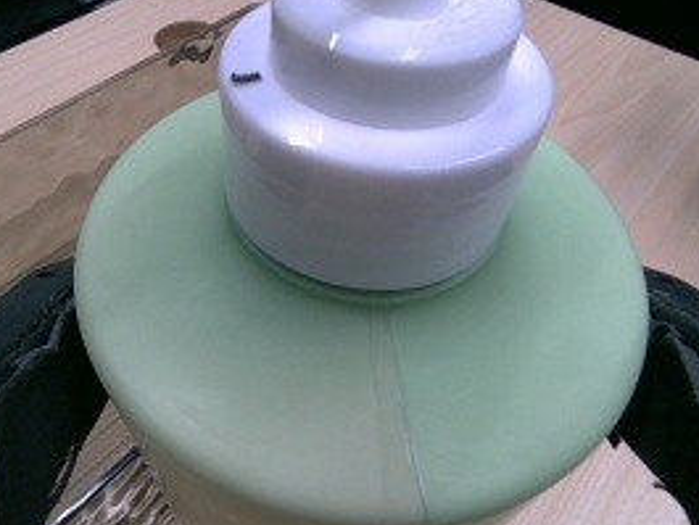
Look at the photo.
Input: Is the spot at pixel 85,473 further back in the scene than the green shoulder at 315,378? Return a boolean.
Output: True
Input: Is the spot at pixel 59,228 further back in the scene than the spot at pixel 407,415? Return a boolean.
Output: True
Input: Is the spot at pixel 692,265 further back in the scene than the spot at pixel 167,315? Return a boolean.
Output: True
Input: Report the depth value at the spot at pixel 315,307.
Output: 2.7 inches
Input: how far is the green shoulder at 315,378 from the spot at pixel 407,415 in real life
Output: 0.4 inches
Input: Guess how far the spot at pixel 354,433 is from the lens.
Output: 2.4 inches
